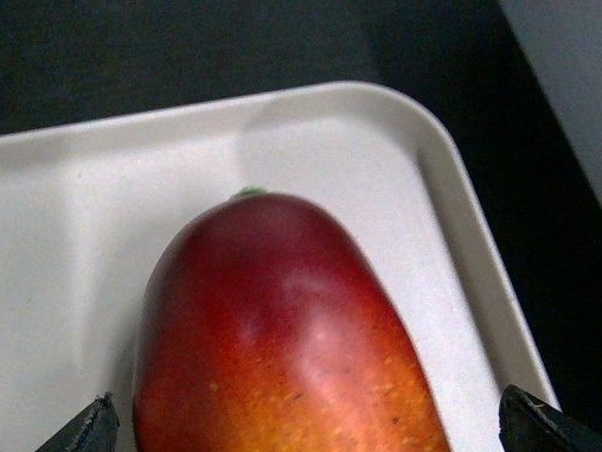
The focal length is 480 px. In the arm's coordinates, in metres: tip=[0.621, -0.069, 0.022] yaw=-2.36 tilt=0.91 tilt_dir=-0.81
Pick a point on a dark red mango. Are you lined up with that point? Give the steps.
Dark red mango: at (293, 402)
Going straight down, the gripper lands at: (304, 403)
Gap right in the picture ≈ -0.004 m
Gap up in the picture ≈ -0.004 m
Picture right, in the arm's axes = (cos(yaw), sin(yaw)) = (cos(-2.36), sin(-2.36)) = (-0.710, -0.704)
Picture up, in the arm's axes = (-sin(yaw), cos(yaw)) = (0.704, -0.710)
Move = gap right · picture right + gap up · picture up = -0.004 · (-0.710, -0.704) + (-0.004) · (0.704, -0.710) = (0.000, 0.006) m
New position = tip + move = (0.621, -0.069) + (0.000, 0.006) = (0.621, -0.063) m
Distance to move = √(0.000² + 0.006²) = 0.006 m
Lined up (within 0.02 m)? 0.006 < 0.02, so yes
